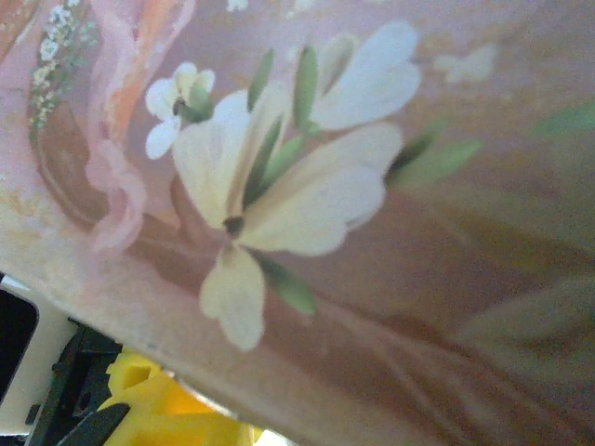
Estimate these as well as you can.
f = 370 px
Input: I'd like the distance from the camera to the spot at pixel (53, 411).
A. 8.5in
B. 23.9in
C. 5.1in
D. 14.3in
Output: C
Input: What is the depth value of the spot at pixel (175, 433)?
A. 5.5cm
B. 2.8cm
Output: A
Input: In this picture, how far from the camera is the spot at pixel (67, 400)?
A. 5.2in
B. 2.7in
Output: A
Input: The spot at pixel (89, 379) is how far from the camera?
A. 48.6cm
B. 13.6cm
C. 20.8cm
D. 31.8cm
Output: B
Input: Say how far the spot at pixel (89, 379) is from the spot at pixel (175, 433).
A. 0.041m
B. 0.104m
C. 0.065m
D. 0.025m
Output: B
